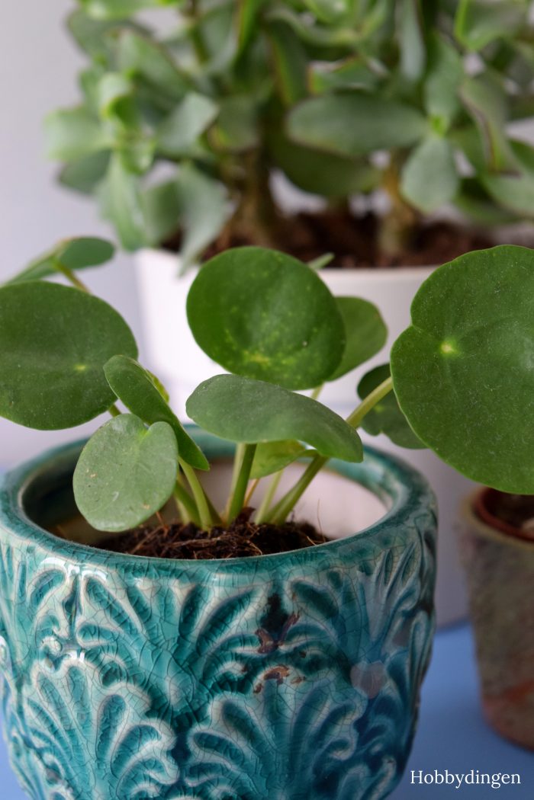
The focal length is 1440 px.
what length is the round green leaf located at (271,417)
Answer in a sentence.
Based on the photo, the length of the round green leaf located at (271,417) is estimated at 4.5 cm.
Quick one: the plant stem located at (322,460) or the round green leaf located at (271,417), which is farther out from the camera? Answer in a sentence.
From the camera's viewpoint, the farther of the round green leaf located at (271,417) and the plant stem located at (322,460) is the plant stem.
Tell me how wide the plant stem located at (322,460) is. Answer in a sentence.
The plant stem located at (322,460) is approximately 0.3 cm in width.
